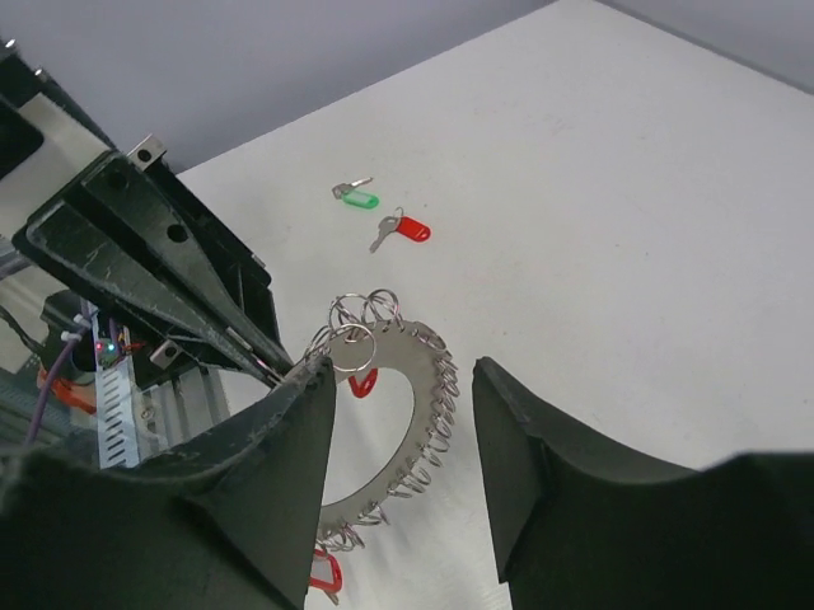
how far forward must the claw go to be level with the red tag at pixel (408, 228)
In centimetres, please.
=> about 33.2 cm
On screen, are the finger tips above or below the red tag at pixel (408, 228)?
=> below
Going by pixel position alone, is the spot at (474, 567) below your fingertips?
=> yes
